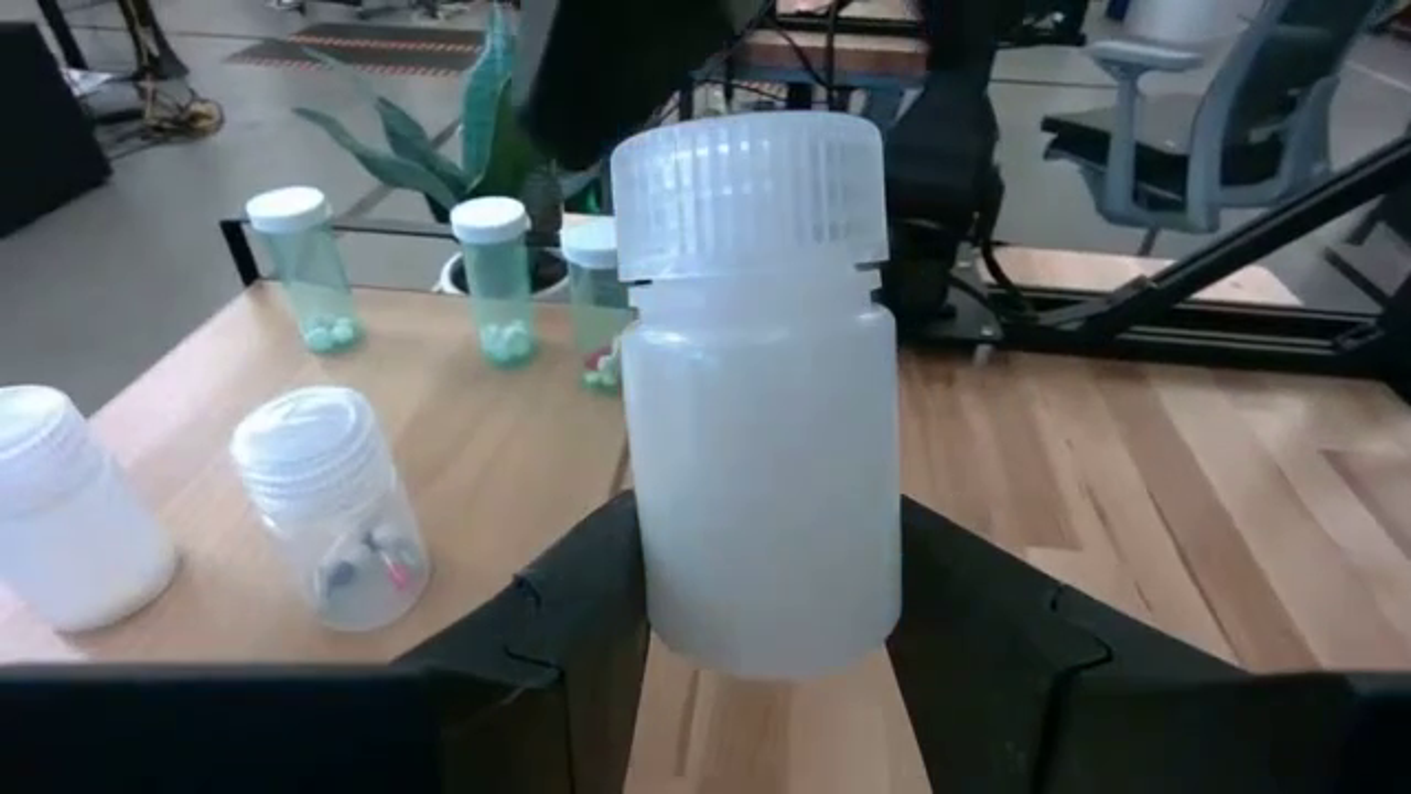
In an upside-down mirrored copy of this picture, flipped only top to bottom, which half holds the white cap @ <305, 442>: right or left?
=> Left
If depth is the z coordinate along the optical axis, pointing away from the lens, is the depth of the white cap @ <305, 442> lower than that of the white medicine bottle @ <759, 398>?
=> No
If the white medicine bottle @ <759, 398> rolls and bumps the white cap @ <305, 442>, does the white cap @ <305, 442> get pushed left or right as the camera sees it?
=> Left
